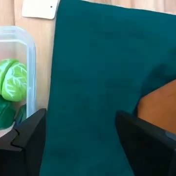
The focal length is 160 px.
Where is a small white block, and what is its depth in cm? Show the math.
Position in the image: (40, 7)
Edges: (21, 9), (57, 9)
Span in pixels = 57 - 21 = 36 px
True span ≈ 5.2 cm
Distance = focal length · true span / span in pixels = 160 · 5.2 / 36 = 23.1 cm
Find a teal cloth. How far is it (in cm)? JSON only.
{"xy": [105, 63], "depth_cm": 20.8}
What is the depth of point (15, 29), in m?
0.15
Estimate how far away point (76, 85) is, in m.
0.21
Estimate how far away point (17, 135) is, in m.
0.07
